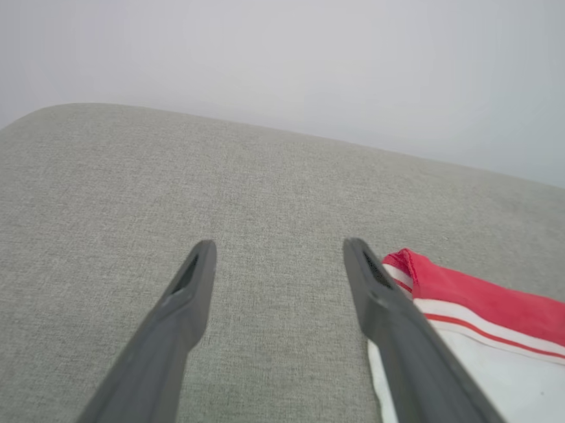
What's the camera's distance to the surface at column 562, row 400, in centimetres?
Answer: About 18.6 cm.
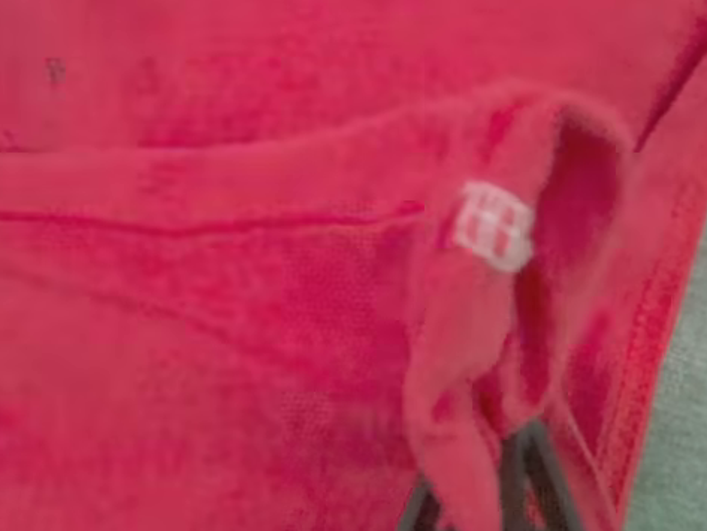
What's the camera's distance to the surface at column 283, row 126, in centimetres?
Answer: About 14.1 cm.
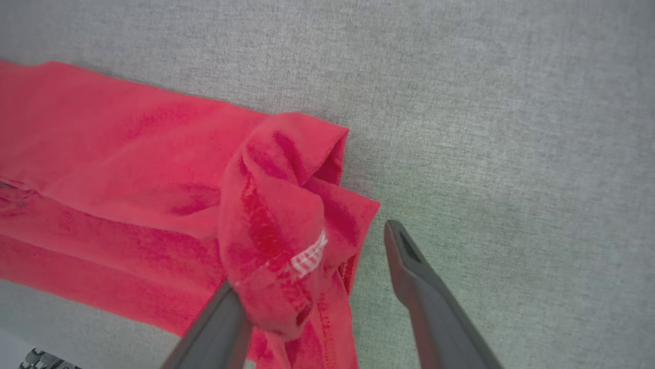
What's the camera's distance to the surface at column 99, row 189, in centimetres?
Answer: About 13.3 cm.
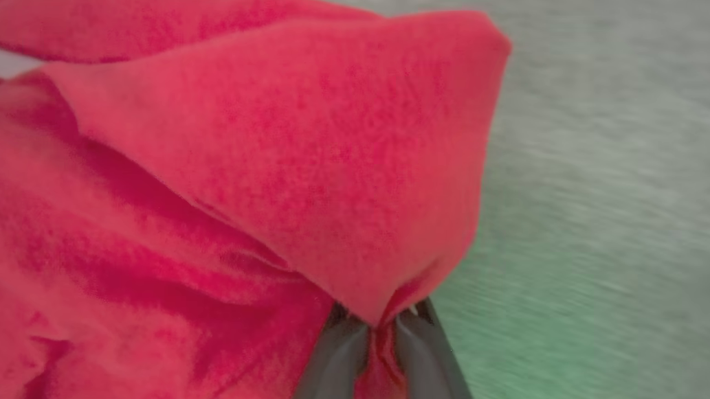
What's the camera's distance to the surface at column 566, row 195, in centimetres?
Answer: About 9.5 cm.
